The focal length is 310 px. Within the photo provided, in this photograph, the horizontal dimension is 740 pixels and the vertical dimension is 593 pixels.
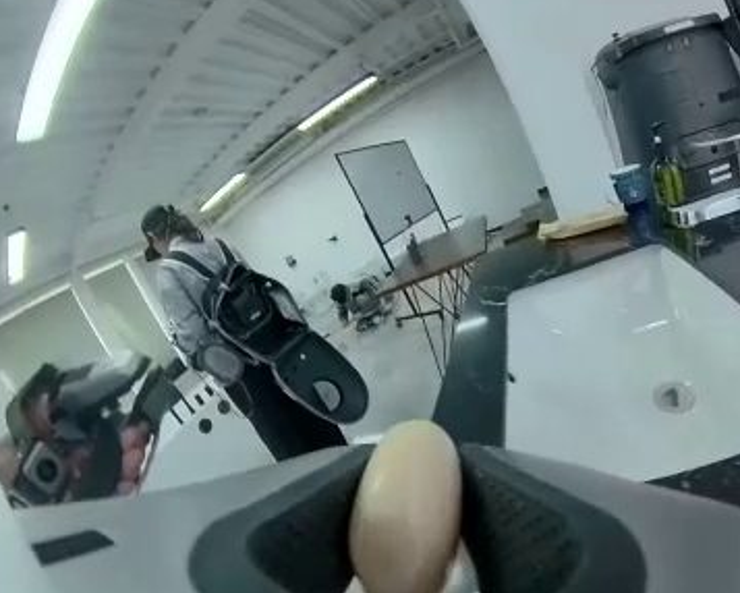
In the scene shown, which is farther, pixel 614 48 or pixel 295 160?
pixel 295 160

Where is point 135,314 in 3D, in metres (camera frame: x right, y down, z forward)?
(-3.690, 0.278, 4.421)

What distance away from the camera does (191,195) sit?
15.671 feet

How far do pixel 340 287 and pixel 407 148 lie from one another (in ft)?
5.98

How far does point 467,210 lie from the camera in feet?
15.50

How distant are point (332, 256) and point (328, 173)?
1478mm

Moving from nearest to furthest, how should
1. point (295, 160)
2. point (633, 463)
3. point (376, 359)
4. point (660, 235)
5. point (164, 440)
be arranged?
point (633, 463) < point (660, 235) < point (164, 440) < point (376, 359) < point (295, 160)

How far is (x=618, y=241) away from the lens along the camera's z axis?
48.7 centimetres

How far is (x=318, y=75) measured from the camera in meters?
3.24

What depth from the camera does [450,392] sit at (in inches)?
15.19

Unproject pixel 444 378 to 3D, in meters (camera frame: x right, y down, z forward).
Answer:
(0.104, 0.116, 0.422)

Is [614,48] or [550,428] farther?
[614,48]

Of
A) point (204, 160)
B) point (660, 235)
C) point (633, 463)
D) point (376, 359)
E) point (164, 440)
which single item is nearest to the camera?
point (633, 463)

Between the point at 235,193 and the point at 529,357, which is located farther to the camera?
the point at 235,193

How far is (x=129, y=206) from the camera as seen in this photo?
3.83 m

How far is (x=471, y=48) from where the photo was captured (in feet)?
11.45

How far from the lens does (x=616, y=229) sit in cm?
53.3

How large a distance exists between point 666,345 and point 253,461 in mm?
2614

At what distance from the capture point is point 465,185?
4.59m

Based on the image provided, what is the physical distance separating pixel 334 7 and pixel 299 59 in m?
0.78

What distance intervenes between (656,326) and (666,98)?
1110 mm

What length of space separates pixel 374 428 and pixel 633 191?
190.9 cm

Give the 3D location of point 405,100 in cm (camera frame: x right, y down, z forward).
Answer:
(48.1, -307.1, 438.3)
